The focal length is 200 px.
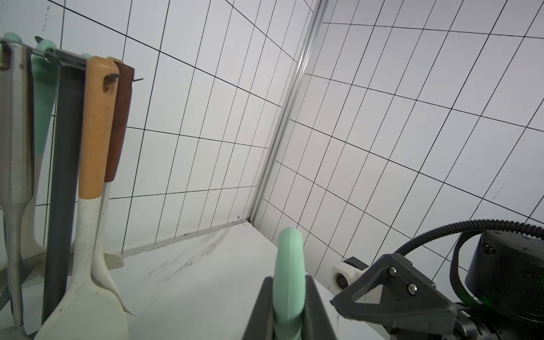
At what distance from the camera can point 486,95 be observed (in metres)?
0.438

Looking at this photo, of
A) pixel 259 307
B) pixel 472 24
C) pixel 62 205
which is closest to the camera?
pixel 259 307

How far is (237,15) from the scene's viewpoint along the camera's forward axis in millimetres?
520

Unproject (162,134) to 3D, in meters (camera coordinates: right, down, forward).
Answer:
(-0.264, -0.081, 0.504)

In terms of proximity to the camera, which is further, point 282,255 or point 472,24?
point 472,24

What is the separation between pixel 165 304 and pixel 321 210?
49.0cm

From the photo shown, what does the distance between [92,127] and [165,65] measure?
321mm

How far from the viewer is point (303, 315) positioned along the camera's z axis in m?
0.069

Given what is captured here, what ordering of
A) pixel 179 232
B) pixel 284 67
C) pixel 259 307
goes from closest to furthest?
1. pixel 259 307
2. pixel 179 232
3. pixel 284 67

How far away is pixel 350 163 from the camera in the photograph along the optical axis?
0.628 m

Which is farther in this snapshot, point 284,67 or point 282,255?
point 284,67

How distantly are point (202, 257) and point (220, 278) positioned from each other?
0.083 metres

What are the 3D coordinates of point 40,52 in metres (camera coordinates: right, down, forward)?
(-0.209, -0.099, 0.194)

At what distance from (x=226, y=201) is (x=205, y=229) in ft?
0.384

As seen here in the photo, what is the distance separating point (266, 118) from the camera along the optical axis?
751mm

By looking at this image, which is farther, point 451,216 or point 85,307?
point 451,216

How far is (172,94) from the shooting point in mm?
483

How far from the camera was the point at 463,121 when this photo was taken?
462mm

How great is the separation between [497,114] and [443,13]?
0.875 feet

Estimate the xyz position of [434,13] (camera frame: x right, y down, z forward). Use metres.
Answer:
(0.413, -0.373, 0.494)

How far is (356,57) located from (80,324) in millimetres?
780

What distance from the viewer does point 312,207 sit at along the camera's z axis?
712 mm

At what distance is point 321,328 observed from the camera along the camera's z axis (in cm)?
6.0
